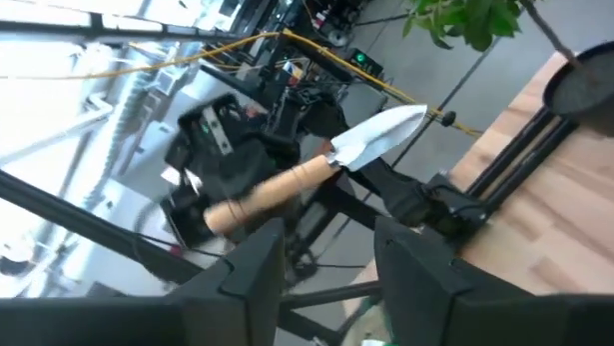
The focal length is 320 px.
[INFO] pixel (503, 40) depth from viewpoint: 2.42m.
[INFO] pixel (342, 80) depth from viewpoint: 1.38m.
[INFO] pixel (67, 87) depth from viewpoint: 3.55m.
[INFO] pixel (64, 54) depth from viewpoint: 3.13m.
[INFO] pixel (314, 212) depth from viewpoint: 1.21m.
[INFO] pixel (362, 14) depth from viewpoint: 6.53m.
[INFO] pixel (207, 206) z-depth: 0.30m.
